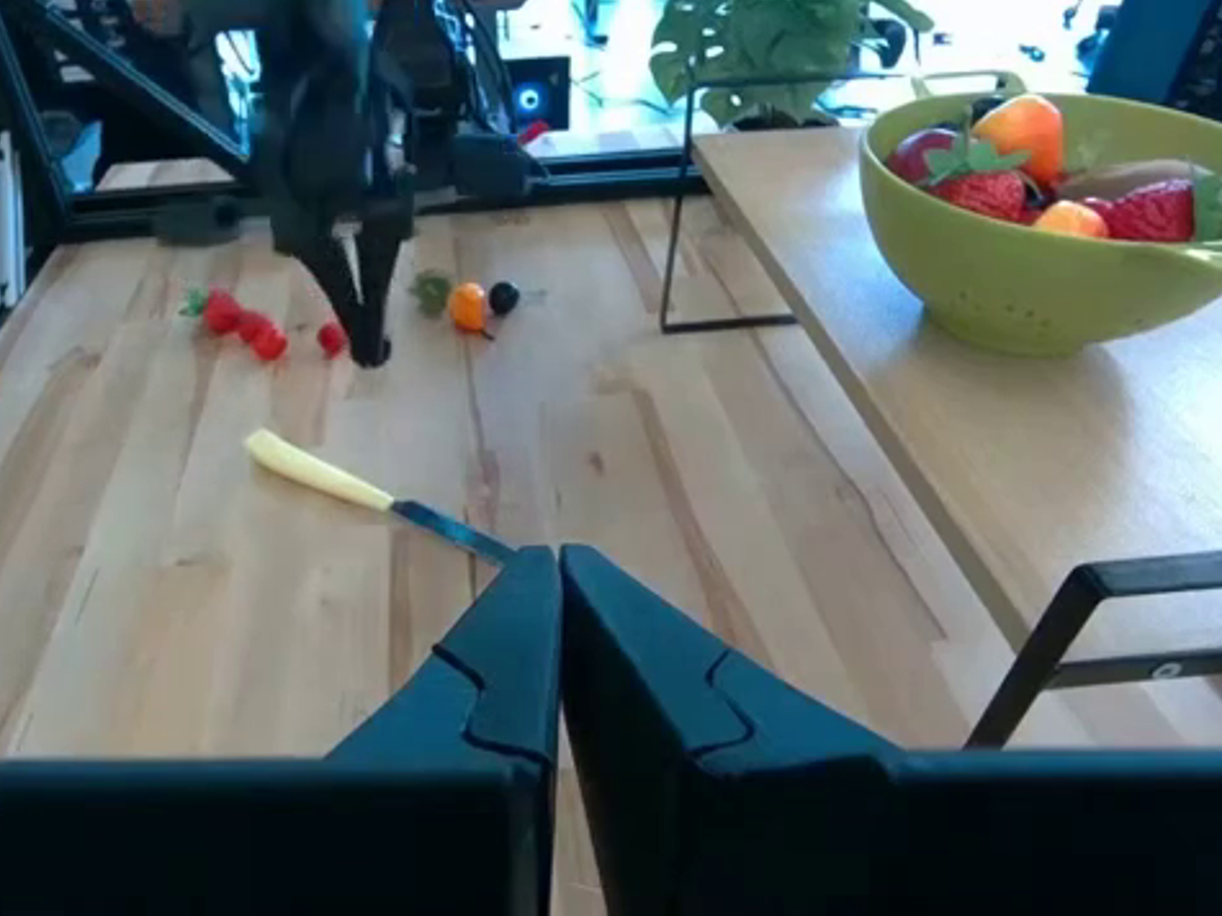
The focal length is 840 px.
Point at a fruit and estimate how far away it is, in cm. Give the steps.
Location: (1020, 127)
Edges: (998, 109), (1060, 154)
Span in the image = √((1060 - 998)² + (154 - 109)²) = 77 px
Physical span ≈ 2.9 cm
Distance = focal length × physical span / span in the image = 840 × 2.9 / 77 = 31.6 cm
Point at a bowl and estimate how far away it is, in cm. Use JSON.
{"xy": [1038, 294], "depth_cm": 28.8}
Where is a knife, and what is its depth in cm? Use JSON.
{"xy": [281, 456], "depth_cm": 51.5}
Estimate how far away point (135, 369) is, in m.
0.612
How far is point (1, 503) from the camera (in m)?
0.508
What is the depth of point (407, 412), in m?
0.561
